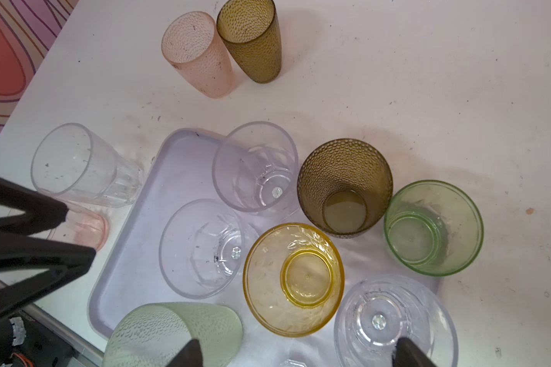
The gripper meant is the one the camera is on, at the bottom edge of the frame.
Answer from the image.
The hand-frame displacement from the fingertips to the olive-brown dimpled tumbler located at 249,7 is 5.2 centimetres left, 14.8 centimetres up and 33.6 centimetres forward.
Laterally, the pale pink faceted tumbler located at 205,75 lies away from the gripper tips by 10.8 centimetres left.
The left-right offset of the low bright green tumbler located at 434,226 with respect to the end effector is 15.0 centimetres right.
